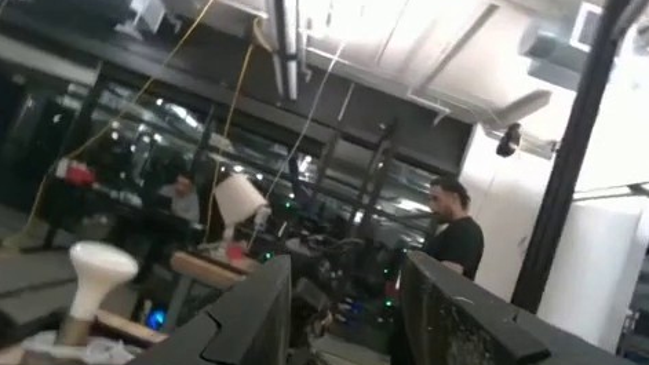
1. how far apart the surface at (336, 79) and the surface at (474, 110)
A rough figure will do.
about 1.5m
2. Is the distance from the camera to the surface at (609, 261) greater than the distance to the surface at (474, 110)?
no
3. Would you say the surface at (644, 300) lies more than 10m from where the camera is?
no
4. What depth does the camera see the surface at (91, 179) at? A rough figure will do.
about 4.2m
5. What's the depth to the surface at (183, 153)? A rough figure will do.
about 4.6m
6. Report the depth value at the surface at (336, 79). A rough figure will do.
about 4.9m
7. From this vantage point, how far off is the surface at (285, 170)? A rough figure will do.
about 4.7m
